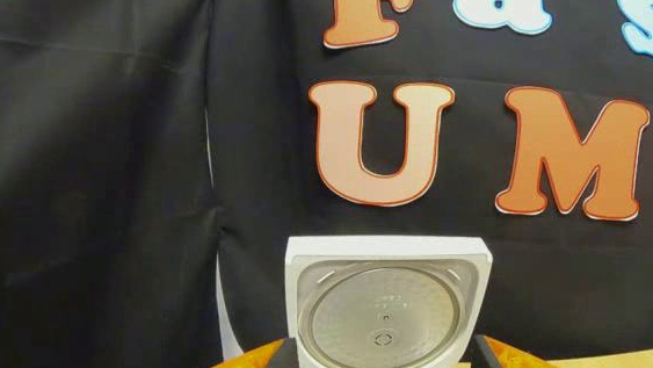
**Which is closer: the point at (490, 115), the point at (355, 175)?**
the point at (490, 115)

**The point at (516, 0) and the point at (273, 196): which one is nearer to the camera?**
the point at (516, 0)

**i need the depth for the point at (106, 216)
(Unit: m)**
0.619 m

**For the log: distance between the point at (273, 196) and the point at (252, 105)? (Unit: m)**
0.270 m

